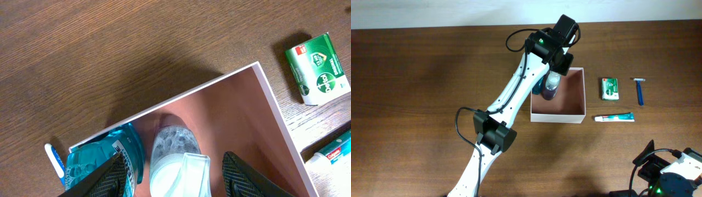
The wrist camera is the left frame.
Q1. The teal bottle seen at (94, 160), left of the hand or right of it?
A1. Left.

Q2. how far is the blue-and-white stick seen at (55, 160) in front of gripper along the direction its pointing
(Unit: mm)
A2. 103 mm.

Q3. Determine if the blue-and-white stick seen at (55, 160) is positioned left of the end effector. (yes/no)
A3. Yes.

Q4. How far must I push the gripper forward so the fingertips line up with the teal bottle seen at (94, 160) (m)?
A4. 0.020 m.

